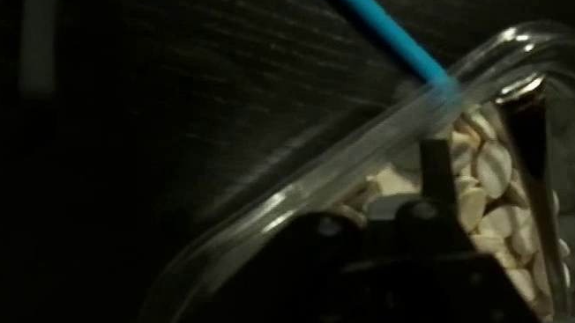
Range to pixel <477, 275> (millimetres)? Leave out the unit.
97
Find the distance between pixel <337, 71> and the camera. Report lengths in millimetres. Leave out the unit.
208
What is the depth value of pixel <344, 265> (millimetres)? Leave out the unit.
117
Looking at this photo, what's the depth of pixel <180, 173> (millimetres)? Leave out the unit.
201
